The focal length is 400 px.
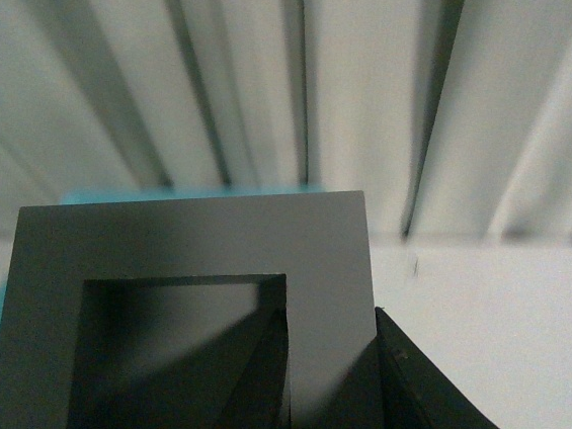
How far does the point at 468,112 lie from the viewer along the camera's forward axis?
344 millimetres

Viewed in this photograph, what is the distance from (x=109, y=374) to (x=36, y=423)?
0.74 inches

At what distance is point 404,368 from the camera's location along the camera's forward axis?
76 millimetres

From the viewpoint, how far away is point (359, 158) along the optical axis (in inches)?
15.80

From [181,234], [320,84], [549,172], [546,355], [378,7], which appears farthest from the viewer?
[549,172]

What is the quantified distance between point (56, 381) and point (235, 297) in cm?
4.5

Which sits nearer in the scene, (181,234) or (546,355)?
(181,234)

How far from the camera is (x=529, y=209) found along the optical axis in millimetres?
463

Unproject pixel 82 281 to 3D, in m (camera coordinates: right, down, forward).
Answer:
(-0.049, 0.016, 0.095)

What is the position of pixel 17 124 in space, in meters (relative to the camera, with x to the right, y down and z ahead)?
(-0.270, -0.090, 0.400)

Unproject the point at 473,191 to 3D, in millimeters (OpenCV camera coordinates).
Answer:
(198, -24, 430)

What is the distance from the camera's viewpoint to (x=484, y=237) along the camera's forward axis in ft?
1.520

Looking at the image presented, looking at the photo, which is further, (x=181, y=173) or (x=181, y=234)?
(x=181, y=173)

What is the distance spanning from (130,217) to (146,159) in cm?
37.3

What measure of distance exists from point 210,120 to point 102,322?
0.315 m

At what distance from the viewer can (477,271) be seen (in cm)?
43.6

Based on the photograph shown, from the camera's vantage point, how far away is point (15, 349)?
0.299 feet

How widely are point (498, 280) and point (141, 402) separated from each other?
0.418m

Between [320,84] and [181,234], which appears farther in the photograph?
[320,84]

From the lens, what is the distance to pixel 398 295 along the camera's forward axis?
0.430 m

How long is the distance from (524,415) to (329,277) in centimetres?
35.1

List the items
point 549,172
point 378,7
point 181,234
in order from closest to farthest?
1. point 181,234
2. point 378,7
3. point 549,172

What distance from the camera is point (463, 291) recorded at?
1.388 ft
